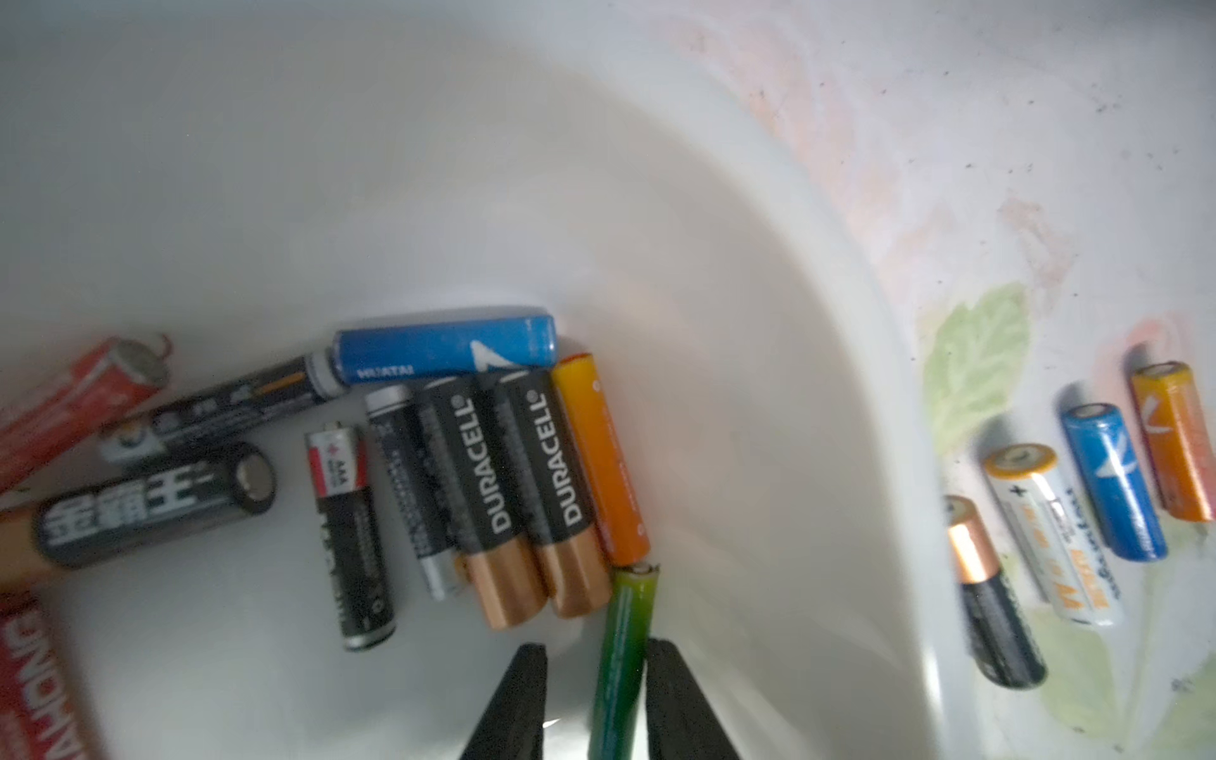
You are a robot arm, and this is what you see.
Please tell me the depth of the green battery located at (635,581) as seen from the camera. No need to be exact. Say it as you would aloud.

Nine centimetres

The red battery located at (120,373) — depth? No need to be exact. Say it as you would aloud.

Seven centimetres

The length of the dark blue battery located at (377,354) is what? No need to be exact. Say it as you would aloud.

Four centimetres

